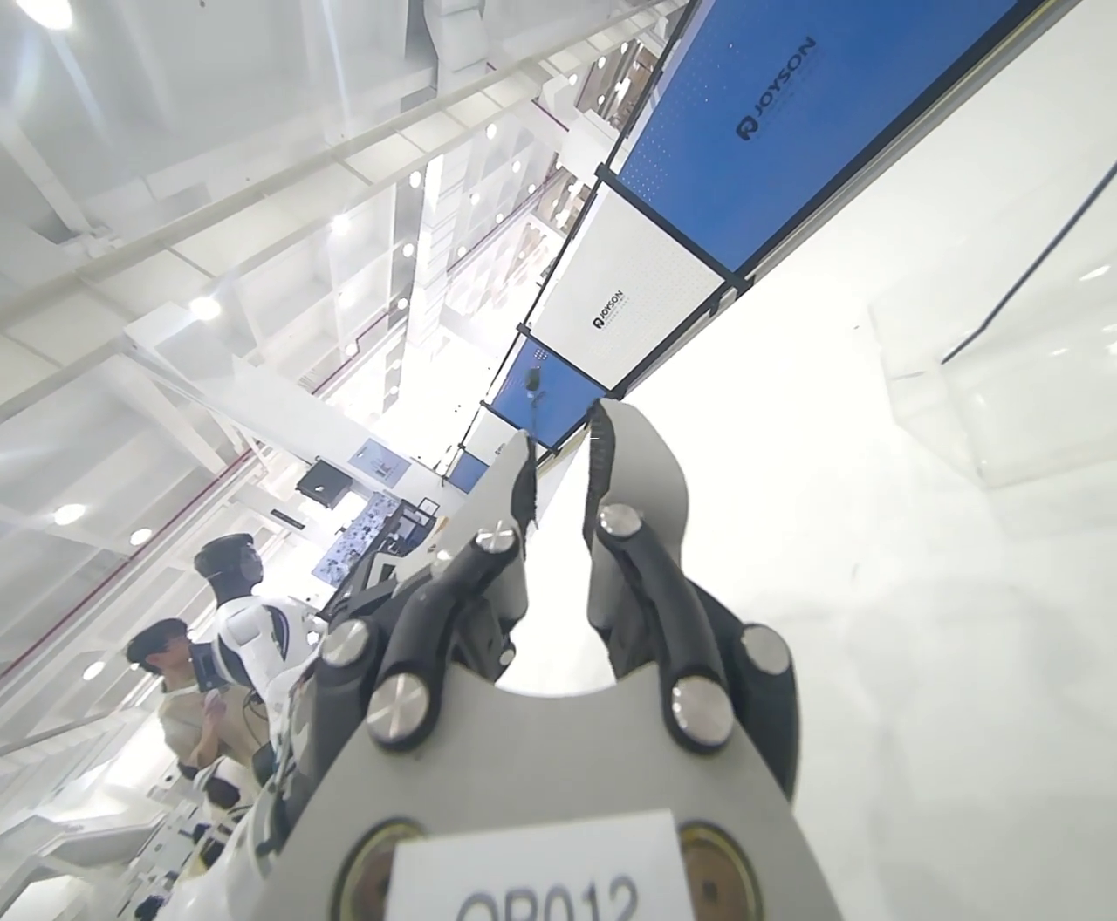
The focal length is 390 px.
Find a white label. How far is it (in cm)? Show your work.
Location: (618, 868)
Edges: (393, 866), (682, 866)
Apparent size = 682 - 393 = 289 px
Actual size ≈ 3.2 cm
Distance = focal length * actual size / apparent size = 390 * 3.2 / 289 = 4.3 cm
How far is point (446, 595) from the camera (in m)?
0.07
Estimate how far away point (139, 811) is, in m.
3.41
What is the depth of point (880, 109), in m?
1.21
